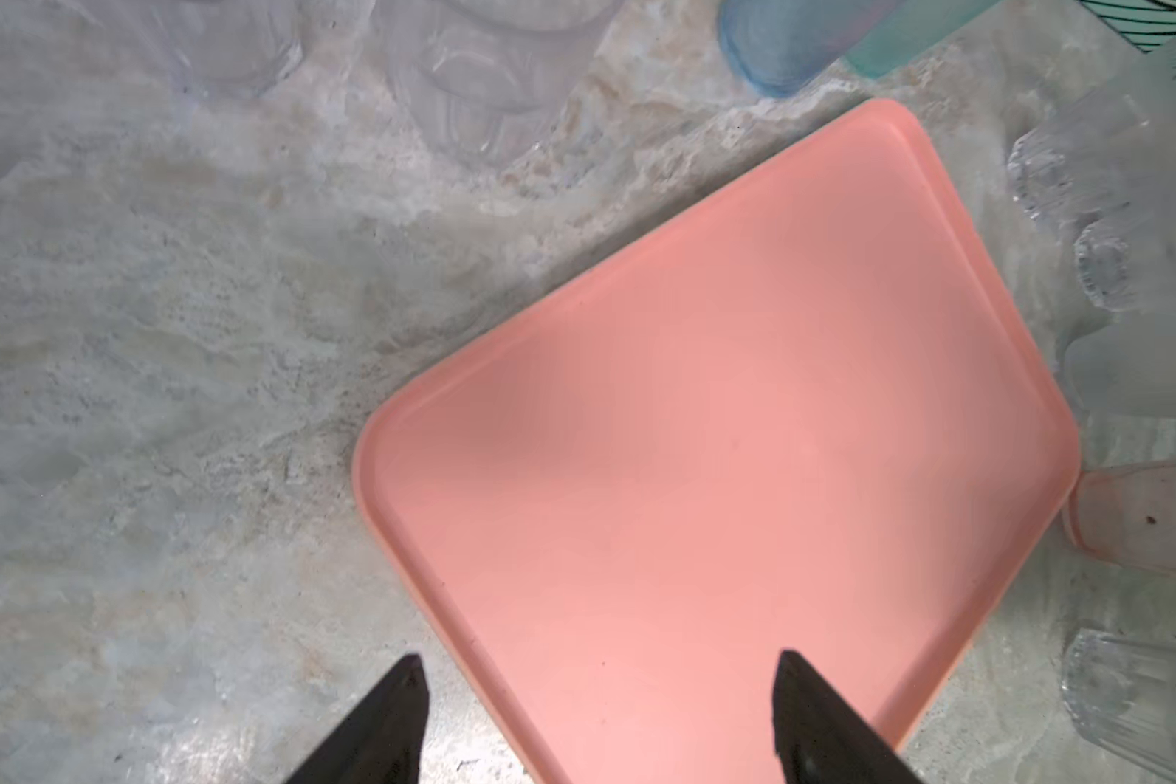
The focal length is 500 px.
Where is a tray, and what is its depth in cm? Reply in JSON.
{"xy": [751, 452], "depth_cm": 25.4}
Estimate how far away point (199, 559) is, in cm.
17.2
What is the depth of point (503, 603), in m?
0.204
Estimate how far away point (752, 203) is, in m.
0.275
